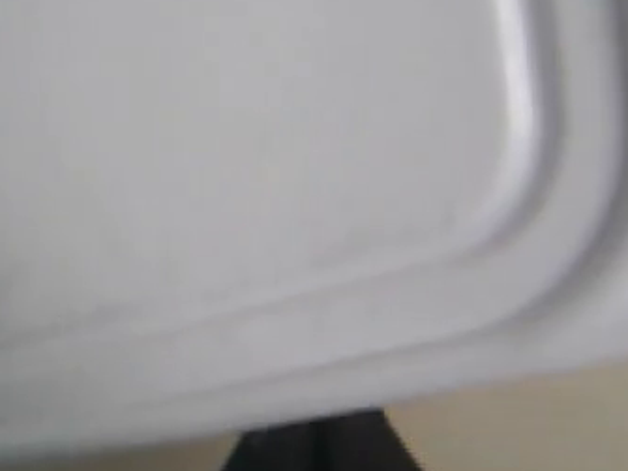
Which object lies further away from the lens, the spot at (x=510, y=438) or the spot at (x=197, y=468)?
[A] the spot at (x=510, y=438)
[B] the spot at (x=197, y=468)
B
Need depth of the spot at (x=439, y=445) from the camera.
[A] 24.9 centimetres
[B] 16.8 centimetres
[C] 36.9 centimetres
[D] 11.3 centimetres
B
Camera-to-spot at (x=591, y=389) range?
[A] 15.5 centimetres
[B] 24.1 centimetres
A
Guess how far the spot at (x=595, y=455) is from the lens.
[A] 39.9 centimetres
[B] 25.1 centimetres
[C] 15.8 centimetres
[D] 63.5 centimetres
C
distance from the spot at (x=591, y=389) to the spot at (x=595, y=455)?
1.2 centimetres
